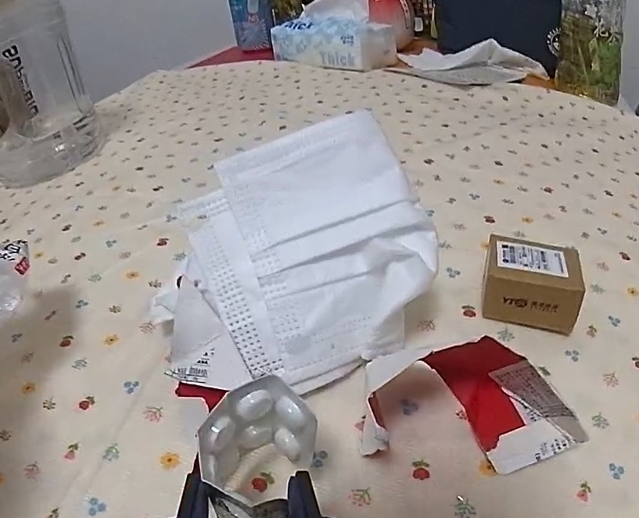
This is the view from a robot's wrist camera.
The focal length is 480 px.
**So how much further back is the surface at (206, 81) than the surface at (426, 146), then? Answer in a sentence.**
With the surface at (426, 146) set to zero depth, the surface at (206, 81) sits at 225 mm.

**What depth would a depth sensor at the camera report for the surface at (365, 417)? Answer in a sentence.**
From the viewpoint of this photo, the surface at (365, 417) is 168 mm away.

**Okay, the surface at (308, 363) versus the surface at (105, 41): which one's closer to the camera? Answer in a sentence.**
The nearer to the camera, of the surface at (308, 363) and the surface at (105, 41), is the surface at (308, 363).

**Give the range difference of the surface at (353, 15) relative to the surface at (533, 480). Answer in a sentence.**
In this image, the surface at (353, 15) is behind the surface at (533, 480) by roughly 409 mm.

